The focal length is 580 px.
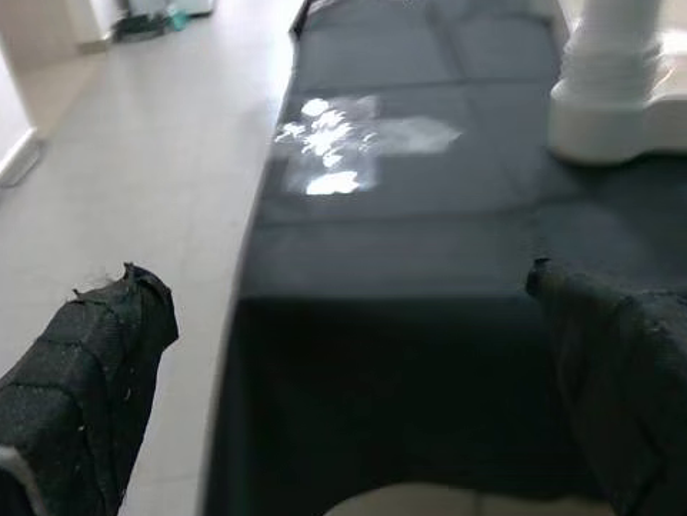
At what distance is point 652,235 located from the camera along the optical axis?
0.906 ft

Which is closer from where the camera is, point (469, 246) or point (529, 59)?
point (469, 246)

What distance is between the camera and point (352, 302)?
0.846 feet

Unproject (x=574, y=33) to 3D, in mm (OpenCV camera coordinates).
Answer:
(131, -128, 328)

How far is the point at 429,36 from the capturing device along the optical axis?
1.872 feet

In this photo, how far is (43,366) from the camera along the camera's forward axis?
6.8 cm

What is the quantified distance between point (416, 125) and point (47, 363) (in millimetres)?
358

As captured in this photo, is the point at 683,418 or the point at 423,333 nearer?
the point at 683,418

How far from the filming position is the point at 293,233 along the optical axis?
303mm

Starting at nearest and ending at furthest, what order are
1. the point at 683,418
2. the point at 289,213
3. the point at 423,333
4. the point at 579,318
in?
the point at 683,418 → the point at 579,318 → the point at 423,333 → the point at 289,213

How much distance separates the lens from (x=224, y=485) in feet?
0.861

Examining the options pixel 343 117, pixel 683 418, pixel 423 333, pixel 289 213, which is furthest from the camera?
pixel 343 117

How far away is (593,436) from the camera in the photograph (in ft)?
0.282

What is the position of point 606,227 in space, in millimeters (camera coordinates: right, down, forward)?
(127, -15, 284)

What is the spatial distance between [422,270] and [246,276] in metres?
0.084

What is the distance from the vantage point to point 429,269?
271 millimetres

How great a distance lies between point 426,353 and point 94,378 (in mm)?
187

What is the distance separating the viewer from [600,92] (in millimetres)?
317

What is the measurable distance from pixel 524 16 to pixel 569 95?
0.316 m

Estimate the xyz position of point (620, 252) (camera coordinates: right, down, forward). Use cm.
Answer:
(12.6, -0.3, 26.7)

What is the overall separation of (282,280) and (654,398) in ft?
0.696

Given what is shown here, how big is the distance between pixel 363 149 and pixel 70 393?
32.4 centimetres
